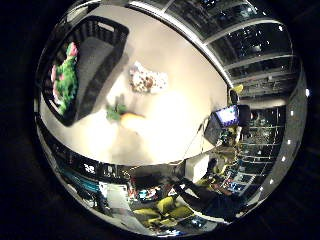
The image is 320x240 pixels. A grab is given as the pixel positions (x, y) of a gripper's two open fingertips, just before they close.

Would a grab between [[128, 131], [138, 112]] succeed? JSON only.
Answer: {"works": true}

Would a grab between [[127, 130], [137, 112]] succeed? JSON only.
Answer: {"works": true}

